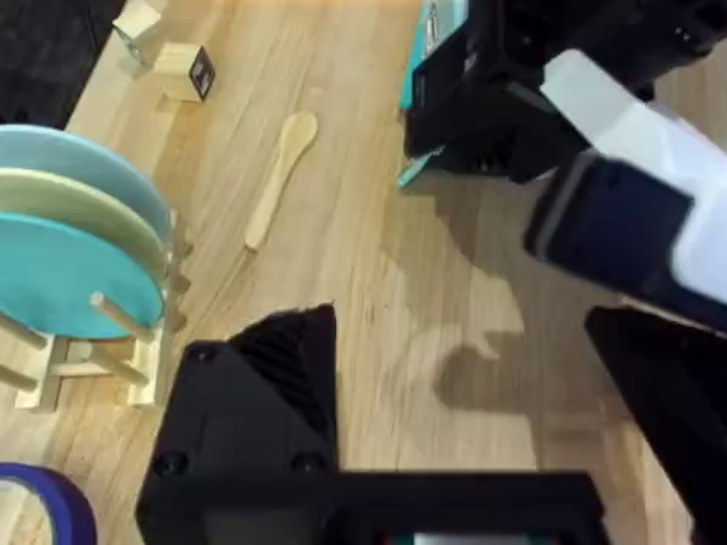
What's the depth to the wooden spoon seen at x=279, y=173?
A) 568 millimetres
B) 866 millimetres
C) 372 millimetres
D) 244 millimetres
C
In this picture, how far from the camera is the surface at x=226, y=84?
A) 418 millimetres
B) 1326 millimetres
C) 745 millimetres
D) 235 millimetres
A
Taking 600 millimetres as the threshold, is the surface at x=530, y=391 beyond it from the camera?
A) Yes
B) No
B
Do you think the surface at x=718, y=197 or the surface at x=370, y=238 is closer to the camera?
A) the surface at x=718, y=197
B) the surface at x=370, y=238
A
